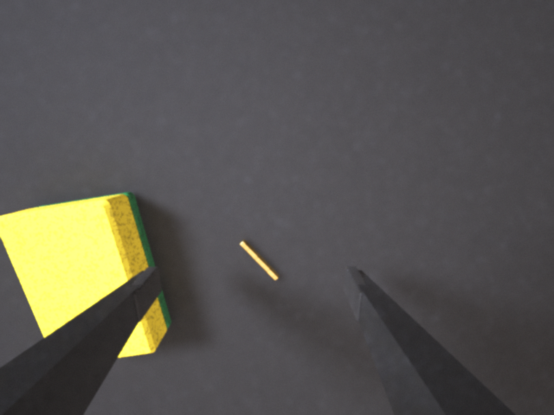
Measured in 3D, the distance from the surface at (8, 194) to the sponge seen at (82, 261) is 68 millimeters.
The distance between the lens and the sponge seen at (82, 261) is 130 millimeters.
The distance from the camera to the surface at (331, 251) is 158 millimeters.
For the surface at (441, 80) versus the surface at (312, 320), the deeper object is the surface at (312, 320).
